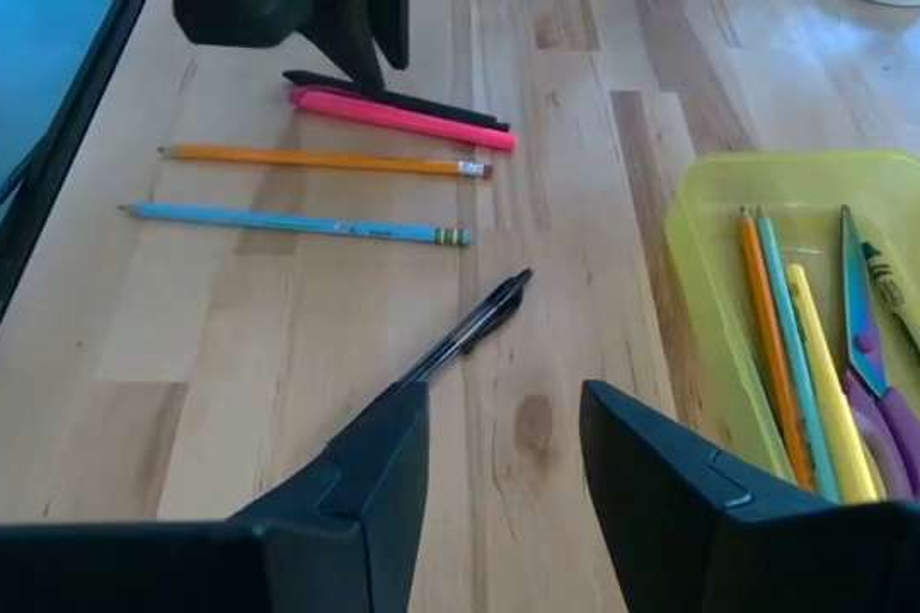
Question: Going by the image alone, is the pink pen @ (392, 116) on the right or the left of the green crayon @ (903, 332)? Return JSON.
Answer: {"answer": "left"}

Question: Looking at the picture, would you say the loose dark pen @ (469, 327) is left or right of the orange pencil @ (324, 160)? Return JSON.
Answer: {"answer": "right"}

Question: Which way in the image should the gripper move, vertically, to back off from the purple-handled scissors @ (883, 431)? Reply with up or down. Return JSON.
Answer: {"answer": "up"}

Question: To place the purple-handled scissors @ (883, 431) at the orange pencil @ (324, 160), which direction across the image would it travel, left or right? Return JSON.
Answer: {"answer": "left"}

